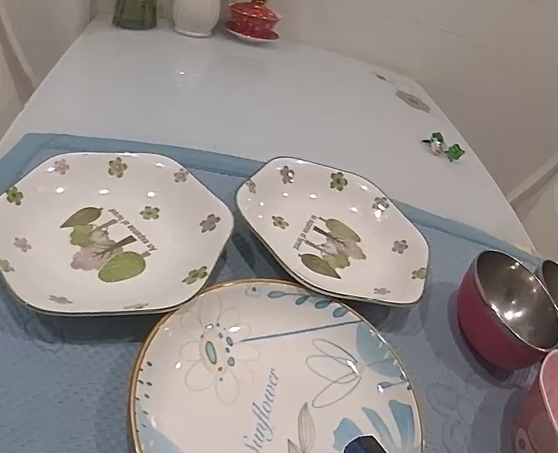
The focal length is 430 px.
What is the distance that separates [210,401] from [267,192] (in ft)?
0.70

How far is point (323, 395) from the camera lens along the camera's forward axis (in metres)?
0.28

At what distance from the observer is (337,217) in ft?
1.45

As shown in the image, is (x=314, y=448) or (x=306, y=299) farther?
(x=306, y=299)

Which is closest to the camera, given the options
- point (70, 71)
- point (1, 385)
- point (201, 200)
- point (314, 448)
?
point (1, 385)

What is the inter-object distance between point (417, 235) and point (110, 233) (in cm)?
29.2

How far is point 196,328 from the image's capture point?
27.8 cm

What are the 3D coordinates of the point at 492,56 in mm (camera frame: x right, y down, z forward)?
(594, -475, 991)

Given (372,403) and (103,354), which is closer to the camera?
(103,354)

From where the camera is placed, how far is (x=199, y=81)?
24.71 inches

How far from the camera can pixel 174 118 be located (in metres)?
0.52

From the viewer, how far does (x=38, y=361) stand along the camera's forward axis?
9.19 inches

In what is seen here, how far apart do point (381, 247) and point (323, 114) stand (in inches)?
12.01

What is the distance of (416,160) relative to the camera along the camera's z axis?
2.147 ft

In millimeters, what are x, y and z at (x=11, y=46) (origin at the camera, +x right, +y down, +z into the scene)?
(-405, -325, 566)

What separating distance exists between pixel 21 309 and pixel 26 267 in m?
0.03

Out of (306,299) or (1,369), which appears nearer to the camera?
(1,369)

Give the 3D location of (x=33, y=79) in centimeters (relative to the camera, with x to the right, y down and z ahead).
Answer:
(-39.8, -27.9, 63.0)

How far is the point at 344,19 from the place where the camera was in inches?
36.40

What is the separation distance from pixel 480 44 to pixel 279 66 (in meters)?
0.60

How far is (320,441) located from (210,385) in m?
0.08

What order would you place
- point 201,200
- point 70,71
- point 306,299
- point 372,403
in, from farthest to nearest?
point 70,71
point 201,200
point 306,299
point 372,403

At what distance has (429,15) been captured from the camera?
0.92 metres
